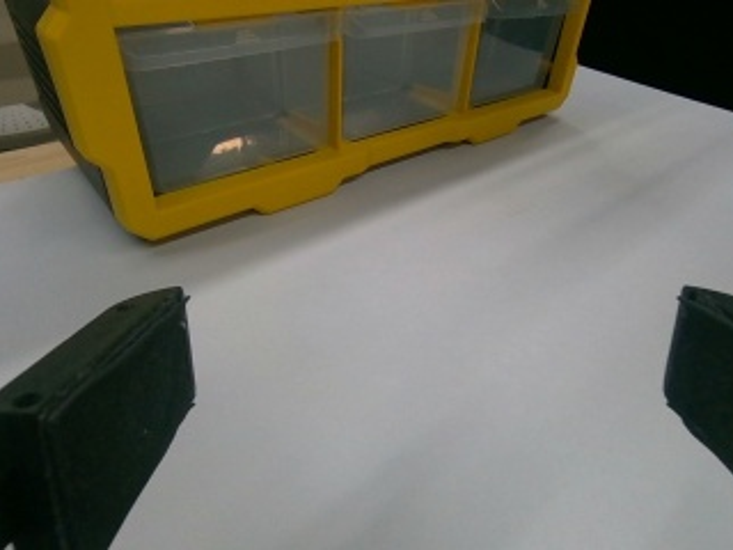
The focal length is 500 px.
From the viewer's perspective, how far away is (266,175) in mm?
288

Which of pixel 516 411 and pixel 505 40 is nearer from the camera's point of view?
pixel 516 411

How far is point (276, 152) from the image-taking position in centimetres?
29.7

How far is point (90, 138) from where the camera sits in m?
0.21

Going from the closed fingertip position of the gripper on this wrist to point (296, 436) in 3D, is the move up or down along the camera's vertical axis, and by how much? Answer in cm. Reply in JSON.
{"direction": "down", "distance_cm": 5.2}

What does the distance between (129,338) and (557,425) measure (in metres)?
0.17

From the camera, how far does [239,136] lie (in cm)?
27.7

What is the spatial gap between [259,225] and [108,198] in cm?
7.9

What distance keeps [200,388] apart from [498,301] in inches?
5.71

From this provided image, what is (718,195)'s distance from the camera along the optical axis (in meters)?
0.35

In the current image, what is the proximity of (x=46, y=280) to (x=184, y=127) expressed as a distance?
3.98 inches

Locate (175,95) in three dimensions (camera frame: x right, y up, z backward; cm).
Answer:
(-9.3, 8.7, -24.2)

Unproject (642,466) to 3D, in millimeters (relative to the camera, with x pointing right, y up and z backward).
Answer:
(101, -70, -180)

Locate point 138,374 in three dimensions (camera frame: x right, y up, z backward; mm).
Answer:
(-34, -15, -75)

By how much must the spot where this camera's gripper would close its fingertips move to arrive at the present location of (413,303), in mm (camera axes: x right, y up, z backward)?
(12, -6, -131)

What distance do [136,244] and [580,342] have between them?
0.765 feet

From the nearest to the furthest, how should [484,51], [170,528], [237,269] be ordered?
1. [170,528]
2. [237,269]
3. [484,51]

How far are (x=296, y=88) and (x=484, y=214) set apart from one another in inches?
5.39

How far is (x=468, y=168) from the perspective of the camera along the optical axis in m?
0.36

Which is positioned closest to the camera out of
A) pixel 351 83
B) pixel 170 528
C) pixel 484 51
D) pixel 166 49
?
pixel 170 528

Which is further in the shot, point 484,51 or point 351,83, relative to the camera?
point 484,51

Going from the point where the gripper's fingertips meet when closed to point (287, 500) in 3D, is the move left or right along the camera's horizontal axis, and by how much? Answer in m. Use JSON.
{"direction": "left", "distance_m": 0.037}

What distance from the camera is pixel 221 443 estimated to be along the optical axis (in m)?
0.18

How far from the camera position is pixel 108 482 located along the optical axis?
0.07 m

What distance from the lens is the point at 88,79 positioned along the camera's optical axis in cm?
20.3

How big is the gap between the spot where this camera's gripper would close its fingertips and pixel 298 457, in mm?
93

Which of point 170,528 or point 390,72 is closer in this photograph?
point 170,528
